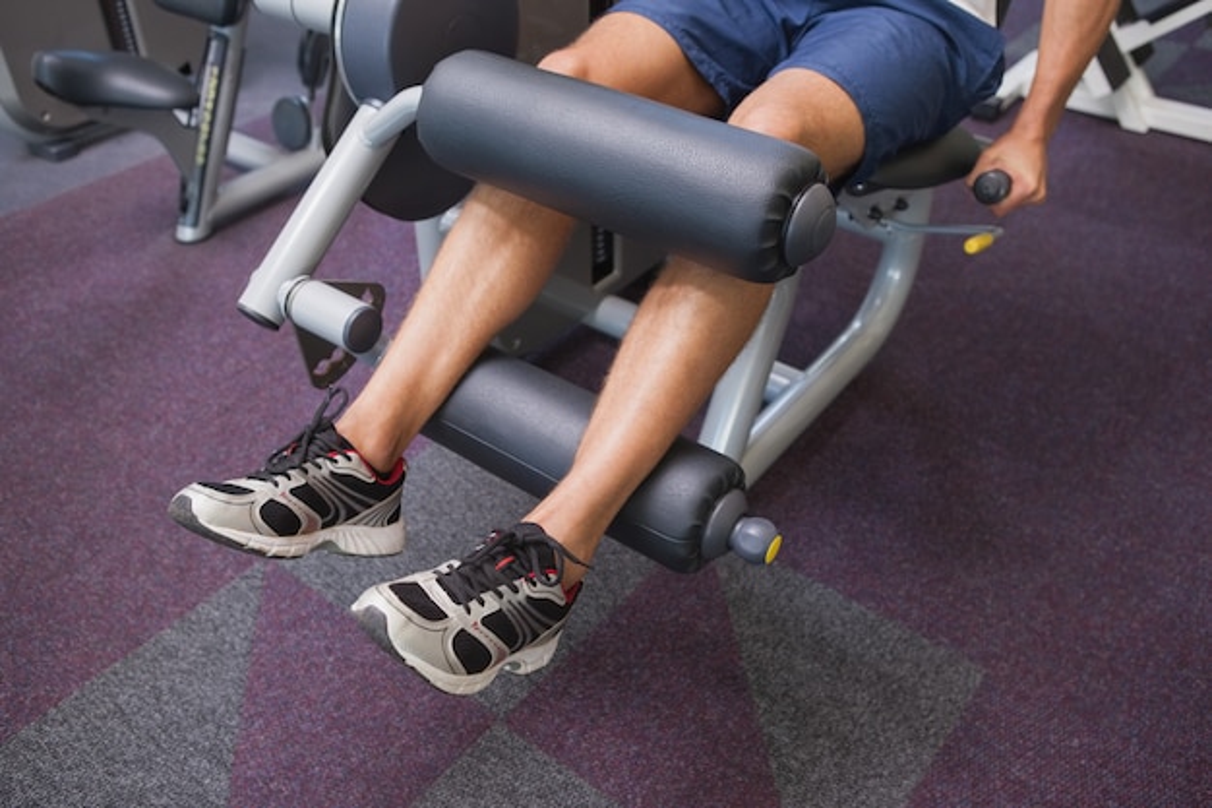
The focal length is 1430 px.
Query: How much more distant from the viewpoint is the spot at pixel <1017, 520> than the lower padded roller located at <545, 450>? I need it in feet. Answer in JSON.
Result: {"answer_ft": 1.8}
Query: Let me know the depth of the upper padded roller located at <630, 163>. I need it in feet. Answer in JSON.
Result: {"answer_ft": 5.0}
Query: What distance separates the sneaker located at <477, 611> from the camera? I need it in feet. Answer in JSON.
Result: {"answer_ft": 5.2}
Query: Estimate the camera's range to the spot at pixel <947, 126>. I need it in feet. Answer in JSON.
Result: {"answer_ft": 6.5}
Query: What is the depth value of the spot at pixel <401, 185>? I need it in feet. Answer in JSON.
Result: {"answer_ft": 6.4}
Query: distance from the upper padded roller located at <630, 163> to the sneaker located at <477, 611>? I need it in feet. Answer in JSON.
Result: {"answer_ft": 1.7}
